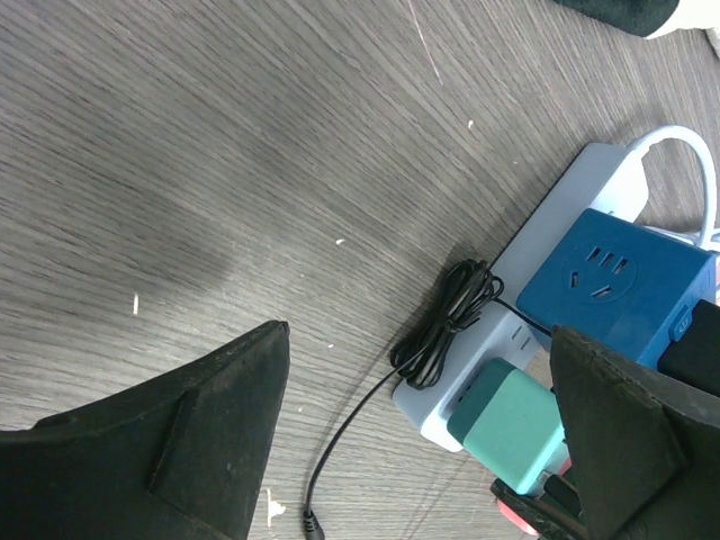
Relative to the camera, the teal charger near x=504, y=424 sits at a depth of 19.9cm.
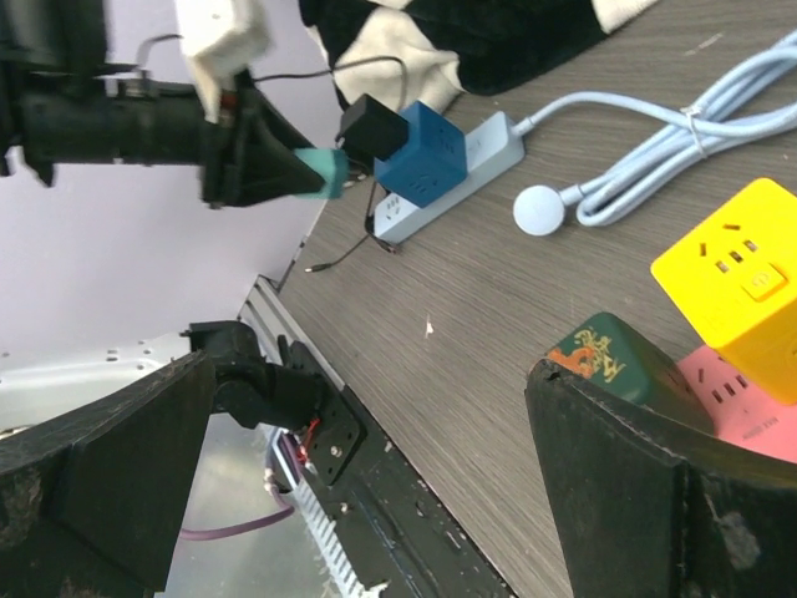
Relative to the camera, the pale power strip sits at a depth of 46.1cm.
